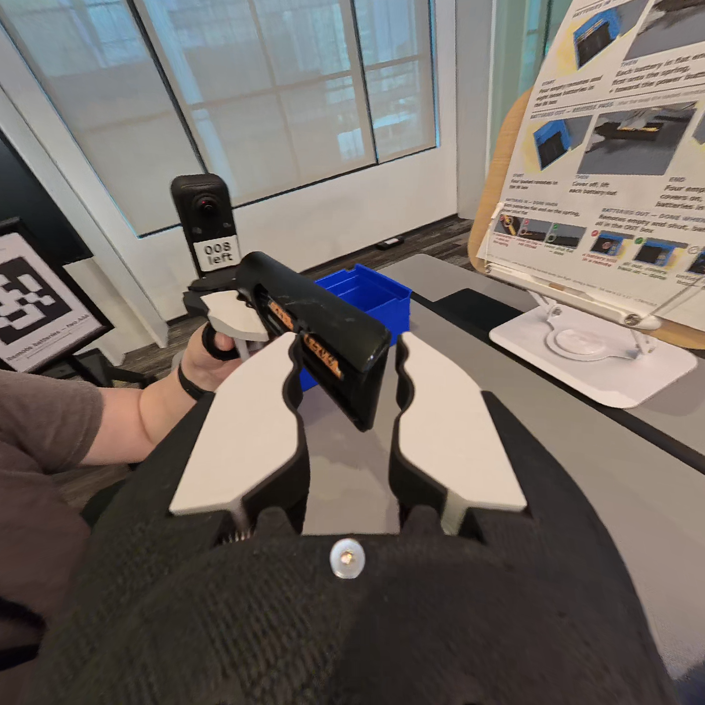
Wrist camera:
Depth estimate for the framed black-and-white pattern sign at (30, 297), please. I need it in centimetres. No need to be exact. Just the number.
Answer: 70
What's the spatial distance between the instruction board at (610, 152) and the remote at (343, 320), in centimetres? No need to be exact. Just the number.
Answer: 39
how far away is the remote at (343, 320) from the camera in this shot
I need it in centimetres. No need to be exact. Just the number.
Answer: 12
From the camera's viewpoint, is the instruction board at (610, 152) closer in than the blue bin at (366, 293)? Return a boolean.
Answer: True
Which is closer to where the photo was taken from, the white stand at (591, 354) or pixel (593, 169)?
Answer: pixel (593, 169)
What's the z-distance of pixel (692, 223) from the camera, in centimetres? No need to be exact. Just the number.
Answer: 26
